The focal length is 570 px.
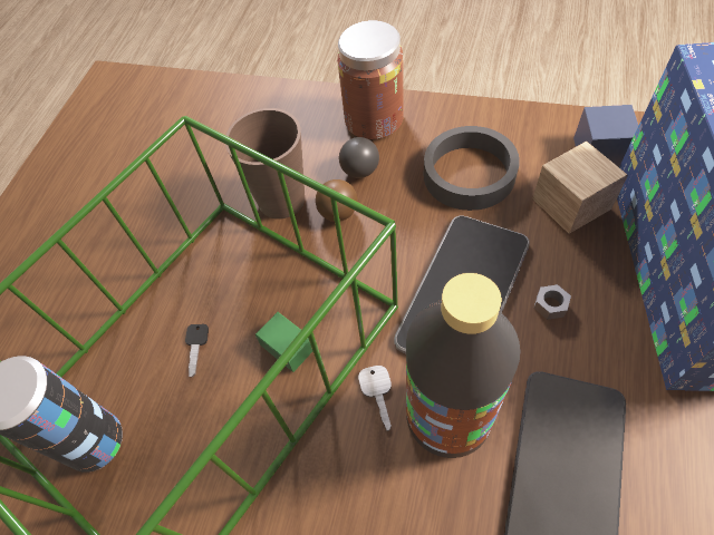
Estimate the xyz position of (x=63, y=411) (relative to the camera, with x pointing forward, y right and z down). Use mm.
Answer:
(396, -211, 104)

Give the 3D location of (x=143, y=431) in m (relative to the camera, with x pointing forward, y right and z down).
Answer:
(0.489, -0.188, 0.144)

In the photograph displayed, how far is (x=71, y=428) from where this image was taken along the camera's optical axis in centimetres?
41.0

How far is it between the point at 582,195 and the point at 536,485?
0.821ft

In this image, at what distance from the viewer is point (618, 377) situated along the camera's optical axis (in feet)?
1.602

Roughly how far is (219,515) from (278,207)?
0.957 ft

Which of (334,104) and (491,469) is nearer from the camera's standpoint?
(491,469)

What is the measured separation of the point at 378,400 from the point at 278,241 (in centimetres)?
19.5

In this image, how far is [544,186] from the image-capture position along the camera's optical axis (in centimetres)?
55.9

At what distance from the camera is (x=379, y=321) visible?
1.711 ft

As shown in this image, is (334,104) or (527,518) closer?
(527,518)

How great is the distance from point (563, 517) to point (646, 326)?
0.599 ft

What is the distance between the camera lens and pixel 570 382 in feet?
1.574

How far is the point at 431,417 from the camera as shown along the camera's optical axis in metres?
0.391

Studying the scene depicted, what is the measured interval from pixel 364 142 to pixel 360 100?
0.146 feet

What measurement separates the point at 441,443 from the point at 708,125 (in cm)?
28.8

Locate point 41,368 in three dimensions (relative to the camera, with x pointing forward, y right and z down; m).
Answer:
(0.383, -0.220, 0.070)

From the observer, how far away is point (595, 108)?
1.925 ft

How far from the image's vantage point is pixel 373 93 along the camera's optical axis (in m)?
0.586

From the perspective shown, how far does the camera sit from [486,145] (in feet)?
2.033
